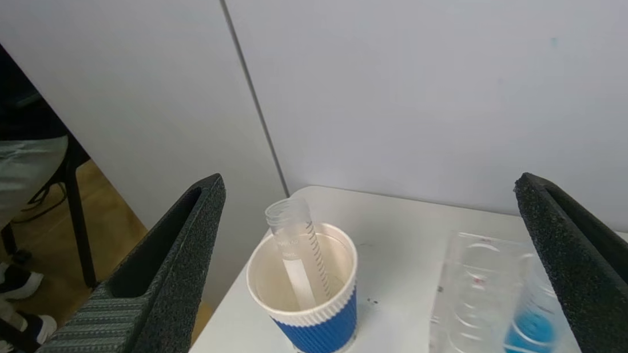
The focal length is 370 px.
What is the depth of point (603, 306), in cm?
7.8
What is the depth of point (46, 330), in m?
1.263
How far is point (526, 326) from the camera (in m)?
0.246
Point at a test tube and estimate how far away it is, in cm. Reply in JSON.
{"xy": [287, 214], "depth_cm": 30.8}
